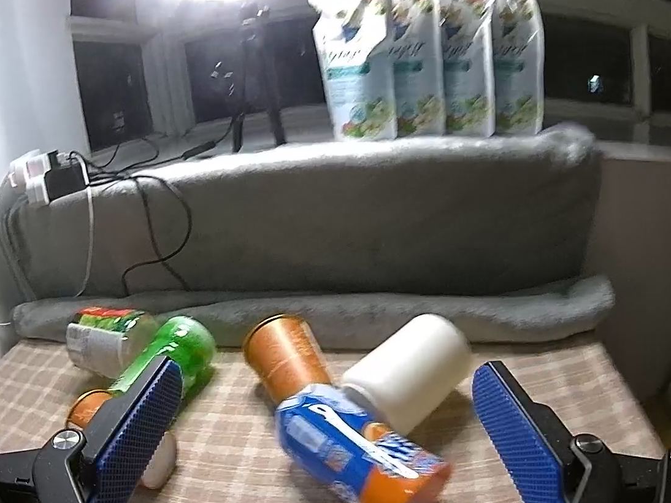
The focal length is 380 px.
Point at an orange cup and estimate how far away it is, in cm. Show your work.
Location: (283, 353)
Endpoints: (254, 369), (317, 344)
Span in pixels = √((317 − 254)² + (369 − 344)²) = 68 px
Actual span ≈ 6.0 cm
Depth = focal length × actual span / span in pixels = 380 × 6.0 / 68 = 33.5 cm
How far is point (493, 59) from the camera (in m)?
0.405
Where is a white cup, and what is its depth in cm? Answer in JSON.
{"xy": [408, 375], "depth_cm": 26.3}
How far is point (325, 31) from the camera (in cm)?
43.7
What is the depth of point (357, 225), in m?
0.386
